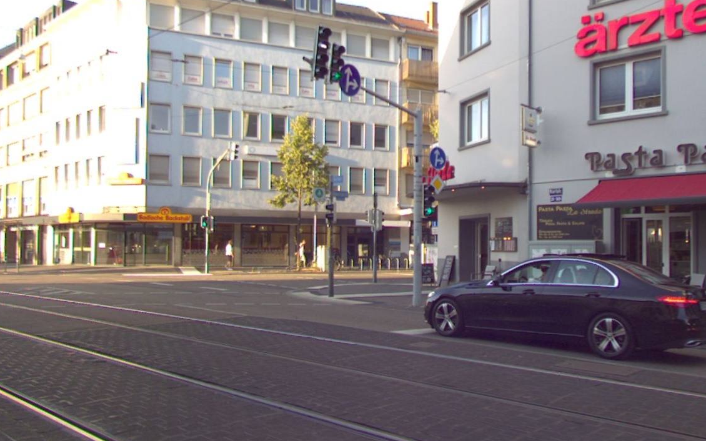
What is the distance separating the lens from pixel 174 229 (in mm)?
38829

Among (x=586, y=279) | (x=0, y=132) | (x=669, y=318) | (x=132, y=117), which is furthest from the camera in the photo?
(x=0, y=132)

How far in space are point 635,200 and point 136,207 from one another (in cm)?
3124

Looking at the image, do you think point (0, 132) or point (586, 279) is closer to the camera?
point (586, 279)

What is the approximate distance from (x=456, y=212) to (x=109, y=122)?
84.6 feet

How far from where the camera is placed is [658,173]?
1500 centimetres

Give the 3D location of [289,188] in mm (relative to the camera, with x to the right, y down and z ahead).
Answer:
(-3740, -1869, 37906)

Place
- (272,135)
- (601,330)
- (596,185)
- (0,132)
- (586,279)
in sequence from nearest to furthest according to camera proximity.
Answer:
(601,330) < (586,279) < (596,185) < (272,135) < (0,132)

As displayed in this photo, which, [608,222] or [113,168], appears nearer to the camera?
[608,222]

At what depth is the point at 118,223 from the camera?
37868 mm

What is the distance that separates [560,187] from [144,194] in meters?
28.0

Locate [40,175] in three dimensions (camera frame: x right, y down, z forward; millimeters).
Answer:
(-22534, -3157, 47244)

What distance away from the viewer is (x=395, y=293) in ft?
68.9

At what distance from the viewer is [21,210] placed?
50322mm

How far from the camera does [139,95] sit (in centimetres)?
3846

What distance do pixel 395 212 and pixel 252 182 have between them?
10051mm

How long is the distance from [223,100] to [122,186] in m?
7.92

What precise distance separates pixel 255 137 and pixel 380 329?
3951cm

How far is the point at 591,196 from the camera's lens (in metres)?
15.1

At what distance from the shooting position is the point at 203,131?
3964 centimetres

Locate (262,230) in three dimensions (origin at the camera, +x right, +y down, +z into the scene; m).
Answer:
(-6.81, 0.72, 48.43)

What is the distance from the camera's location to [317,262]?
126 ft

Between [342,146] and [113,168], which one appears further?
[342,146]
